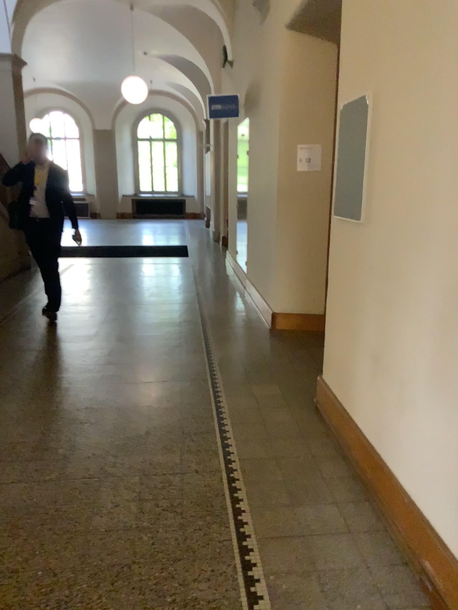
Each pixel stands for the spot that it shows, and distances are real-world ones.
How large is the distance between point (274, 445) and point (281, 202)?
2.45 m

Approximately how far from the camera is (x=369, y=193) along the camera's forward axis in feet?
7.80

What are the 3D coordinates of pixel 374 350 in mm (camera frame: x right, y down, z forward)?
(677, 240, 2332)

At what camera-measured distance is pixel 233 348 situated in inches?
173

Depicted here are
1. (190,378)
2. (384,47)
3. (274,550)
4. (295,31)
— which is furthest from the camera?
(295,31)

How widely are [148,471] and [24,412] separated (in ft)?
3.59

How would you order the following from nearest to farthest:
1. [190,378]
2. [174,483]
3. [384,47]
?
[384,47]
[174,483]
[190,378]

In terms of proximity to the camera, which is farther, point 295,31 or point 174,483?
point 295,31

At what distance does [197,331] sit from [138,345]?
2.16ft

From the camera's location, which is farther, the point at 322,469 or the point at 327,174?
the point at 327,174

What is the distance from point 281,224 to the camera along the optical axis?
4.61 metres

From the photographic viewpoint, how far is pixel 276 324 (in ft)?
16.0

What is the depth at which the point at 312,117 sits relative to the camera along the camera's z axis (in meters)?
4.39

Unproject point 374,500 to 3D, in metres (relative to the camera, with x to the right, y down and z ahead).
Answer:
(0.66, 0.91, 2.27)

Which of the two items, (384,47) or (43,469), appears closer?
(384,47)

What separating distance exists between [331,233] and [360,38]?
3.43 ft

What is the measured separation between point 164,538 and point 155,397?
139 cm

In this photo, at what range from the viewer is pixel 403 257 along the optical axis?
2006 millimetres

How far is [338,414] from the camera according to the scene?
282 cm

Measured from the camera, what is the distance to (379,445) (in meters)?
2.32

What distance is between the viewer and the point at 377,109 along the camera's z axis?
226 cm

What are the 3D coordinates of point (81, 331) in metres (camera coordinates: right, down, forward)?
(-1.41, 0.32, 4.83)

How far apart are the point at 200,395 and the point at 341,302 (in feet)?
3.90
